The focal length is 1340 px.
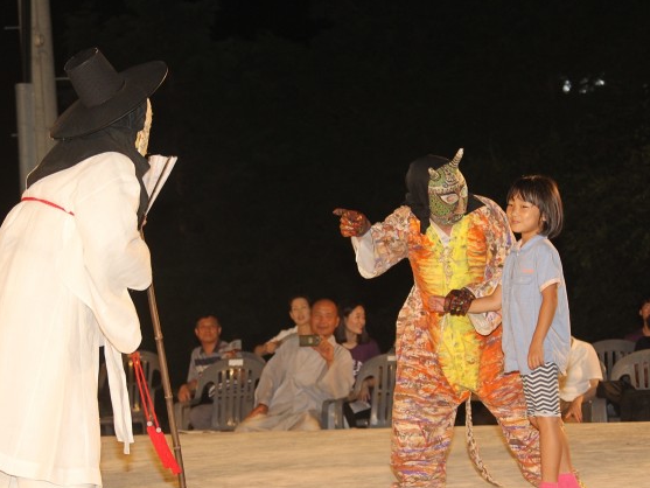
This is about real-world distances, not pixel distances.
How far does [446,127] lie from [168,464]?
61.4 ft

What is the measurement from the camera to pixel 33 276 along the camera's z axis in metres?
4.01

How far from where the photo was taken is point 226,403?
1014 cm

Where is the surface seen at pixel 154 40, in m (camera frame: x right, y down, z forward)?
(-3.39, -4.05, 26.54)

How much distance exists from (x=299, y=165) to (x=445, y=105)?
3.82 meters

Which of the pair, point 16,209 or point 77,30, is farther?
point 77,30

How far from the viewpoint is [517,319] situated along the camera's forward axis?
18.2 feet

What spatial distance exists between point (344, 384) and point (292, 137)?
646 inches

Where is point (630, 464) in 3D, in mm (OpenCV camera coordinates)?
(1584, 1140, 6937)

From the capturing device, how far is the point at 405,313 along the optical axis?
594cm

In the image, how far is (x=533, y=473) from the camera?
5.71 meters

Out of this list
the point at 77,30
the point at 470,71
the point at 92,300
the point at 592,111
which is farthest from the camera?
the point at 77,30

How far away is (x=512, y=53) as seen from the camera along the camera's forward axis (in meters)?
21.1

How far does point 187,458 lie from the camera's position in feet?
25.7

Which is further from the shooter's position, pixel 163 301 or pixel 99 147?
pixel 163 301

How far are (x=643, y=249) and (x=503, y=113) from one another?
6161 millimetres

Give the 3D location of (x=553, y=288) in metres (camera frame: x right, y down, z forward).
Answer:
(0.94, 0.18, 5.47)

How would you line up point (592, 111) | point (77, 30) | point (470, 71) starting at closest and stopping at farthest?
point (592, 111) → point (470, 71) → point (77, 30)

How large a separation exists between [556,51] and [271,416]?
40.1 ft

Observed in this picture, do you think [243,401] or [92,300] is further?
[243,401]

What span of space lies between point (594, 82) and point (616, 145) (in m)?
3.70

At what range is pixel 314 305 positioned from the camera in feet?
32.6

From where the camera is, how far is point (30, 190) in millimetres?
4130
